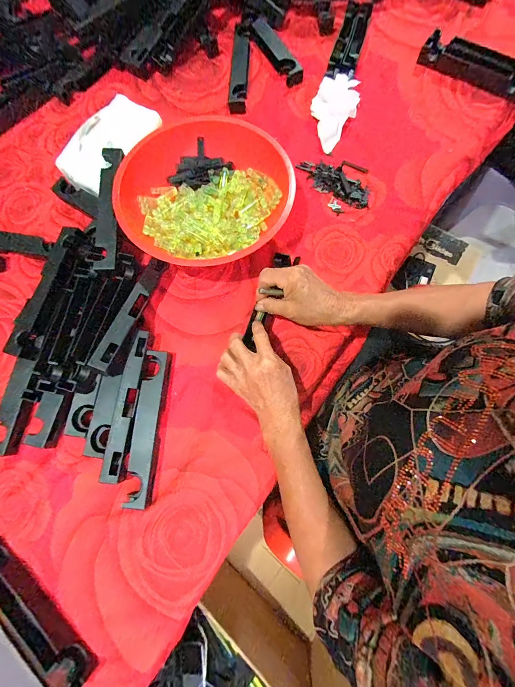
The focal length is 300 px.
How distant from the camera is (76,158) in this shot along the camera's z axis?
0.464 meters

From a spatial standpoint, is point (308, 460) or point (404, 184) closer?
point (308, 460)

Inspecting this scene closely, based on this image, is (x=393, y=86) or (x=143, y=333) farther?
(x=393, y=86)

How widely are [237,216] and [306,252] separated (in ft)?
0.395

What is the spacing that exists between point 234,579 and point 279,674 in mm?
211

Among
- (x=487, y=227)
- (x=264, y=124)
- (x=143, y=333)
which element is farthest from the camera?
(x=487, y=227)

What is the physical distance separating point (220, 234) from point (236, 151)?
0.478 ft

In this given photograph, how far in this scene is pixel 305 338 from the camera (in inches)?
17.00

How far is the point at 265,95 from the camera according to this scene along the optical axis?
555mm

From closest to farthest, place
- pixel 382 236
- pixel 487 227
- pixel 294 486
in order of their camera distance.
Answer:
pixel 294 486, pixel 382 236, pixel 487 227

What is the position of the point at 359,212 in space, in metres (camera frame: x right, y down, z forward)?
(0.168, -0.215, 0.487)

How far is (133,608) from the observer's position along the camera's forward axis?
0.350 meters

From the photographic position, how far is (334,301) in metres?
0.362

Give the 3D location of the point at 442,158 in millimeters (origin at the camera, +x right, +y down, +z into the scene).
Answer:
(320, -320, 514)

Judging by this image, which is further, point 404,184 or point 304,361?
point 404,184

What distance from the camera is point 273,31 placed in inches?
22.98

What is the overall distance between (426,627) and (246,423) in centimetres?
26.1

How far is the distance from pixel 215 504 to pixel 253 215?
1.341ft

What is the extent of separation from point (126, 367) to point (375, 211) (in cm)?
45.3

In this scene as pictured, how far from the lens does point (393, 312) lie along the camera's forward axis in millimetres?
364

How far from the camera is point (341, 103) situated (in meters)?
0.518

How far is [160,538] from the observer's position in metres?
0.369

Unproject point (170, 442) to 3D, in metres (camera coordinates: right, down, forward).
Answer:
(-0.115, 0.131, 0.393)
